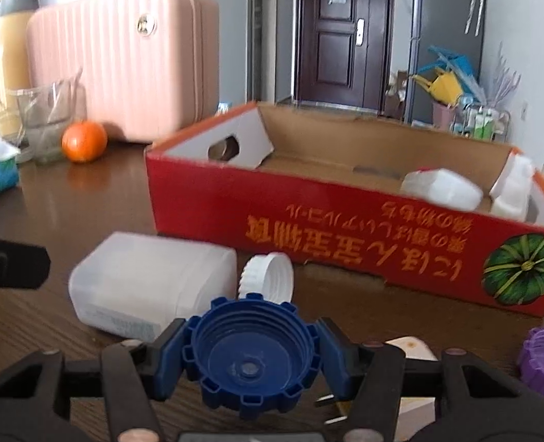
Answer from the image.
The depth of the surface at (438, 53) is 218.1 centimetres.
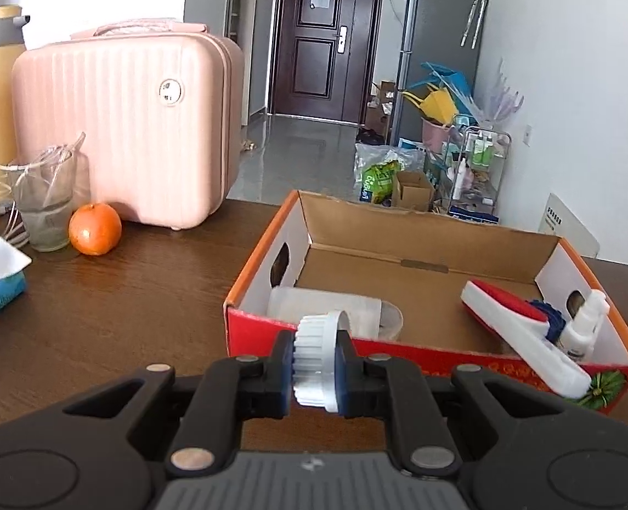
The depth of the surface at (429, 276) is 45.7 centimetres.
